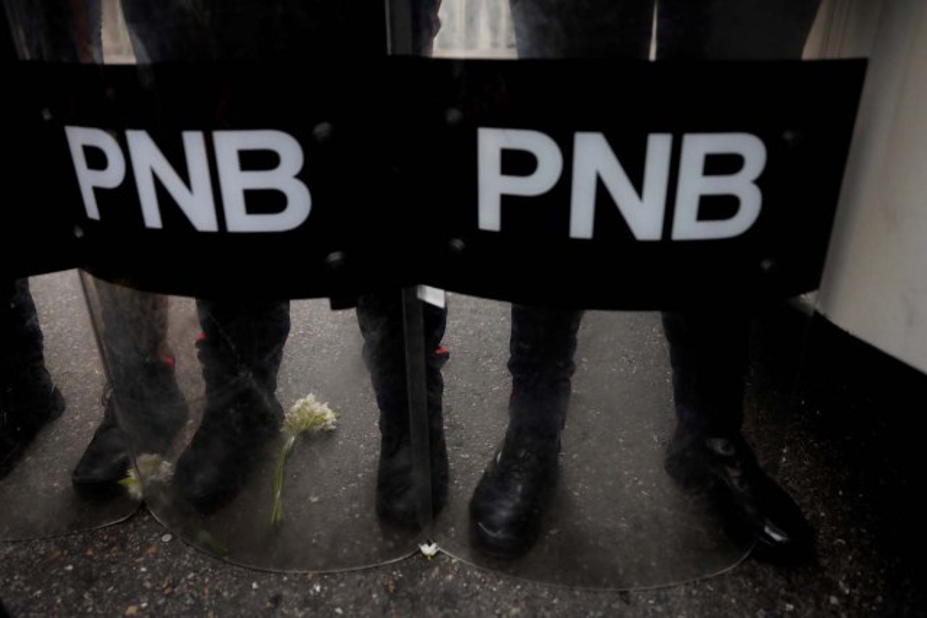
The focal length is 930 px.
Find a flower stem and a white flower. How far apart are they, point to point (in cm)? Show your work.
Flower stem: at (280, 482), depth ~ 146.2 cm
White flower: at (293, 430), depth ~ 144.6 cm
Difference in the image plane ~ 8.7 cm
Depth difference = 146.2 - 144.6 = 1.6 cm
Straight-line distance = sqrt(difference in the image plane**2 + depth difference**2) = sqrt(8.7**2 + 1.6**2) = 8.8 cm
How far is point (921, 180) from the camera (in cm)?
126.8
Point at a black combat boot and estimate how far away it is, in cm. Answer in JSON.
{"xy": [527, 433], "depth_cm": 142.4}
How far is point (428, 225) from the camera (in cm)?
126.6
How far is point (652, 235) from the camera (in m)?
1.188
